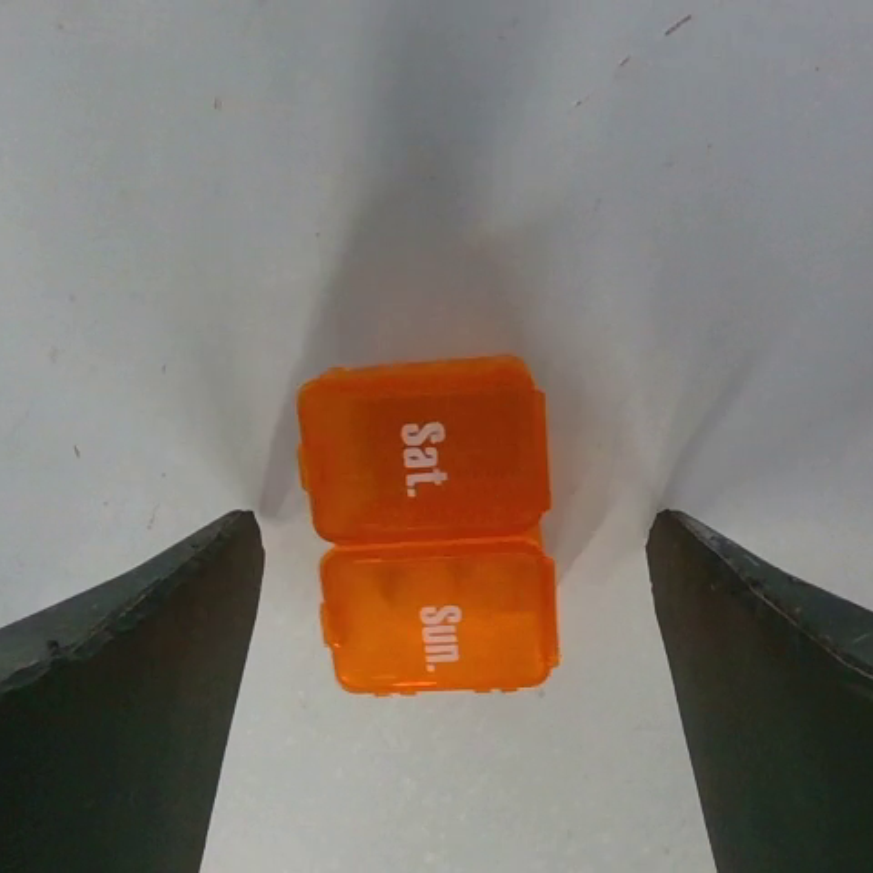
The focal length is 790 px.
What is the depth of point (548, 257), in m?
0.139
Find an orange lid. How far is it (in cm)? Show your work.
Pixel: (437, 608)
Endpoints: (322, 622), (555, 610)
Size in pixels = √((555 − 322)² + (622 − 610)²) = 233 px
Actual size ≈ 4.0 cm
Depth = focal length × actual size ÷ size in pixels = 790 × 4.0 ÷ 233 = 13.6 cm
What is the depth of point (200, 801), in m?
0.116
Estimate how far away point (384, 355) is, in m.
0.145
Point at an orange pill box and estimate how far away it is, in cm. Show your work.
Pixel: (421, 453)
Endpoints: (417, 364), (438, 688)
Size in pixels = √((438 − 417)² + (688 − 364)²) = 325 px
Actual size ≈ 5.7 cm
Depth = focal length × actual size ÷ size in pixels = 790 × 5.7 ÷ 325 = 13.9 cm
